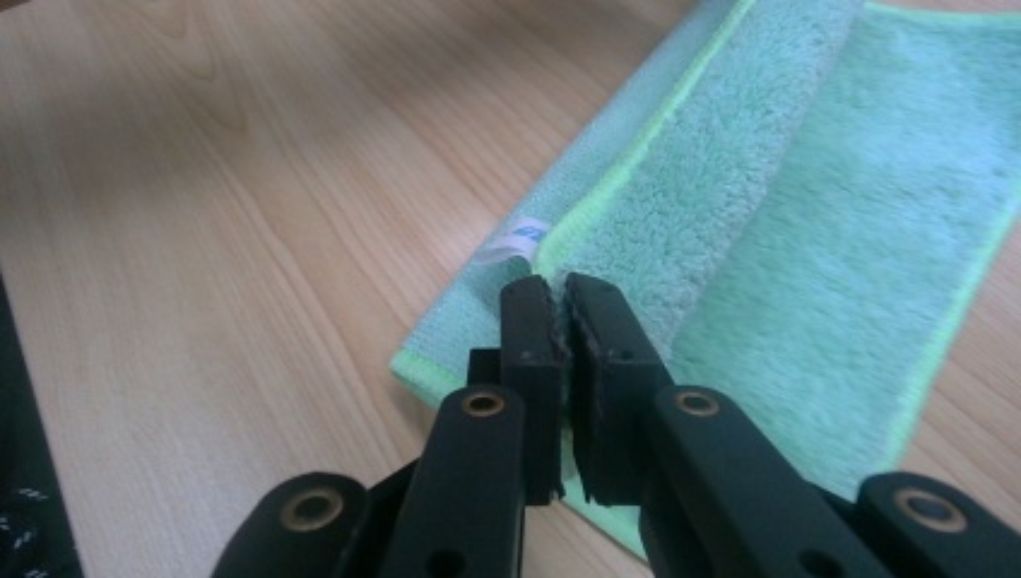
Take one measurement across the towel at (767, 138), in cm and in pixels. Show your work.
True span ≈ 14.1 cm
Edge pixels: (654, 53), (972, 291)
Apparent span = √((972 − 654)² + (291 − 53)²) = 397 px
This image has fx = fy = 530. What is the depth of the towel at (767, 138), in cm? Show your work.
Distance from the camera = focal length × true span / apparent span = 530 × 14.1 / 397 = 18.8 cm
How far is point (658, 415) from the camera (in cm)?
6.9
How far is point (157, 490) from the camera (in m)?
0.15
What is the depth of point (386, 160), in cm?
20.6
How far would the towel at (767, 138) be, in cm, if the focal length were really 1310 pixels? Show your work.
Distance from the camera = focal length × true span / apparent span = 1310 × 14.1 / 397 = 46.5 cm
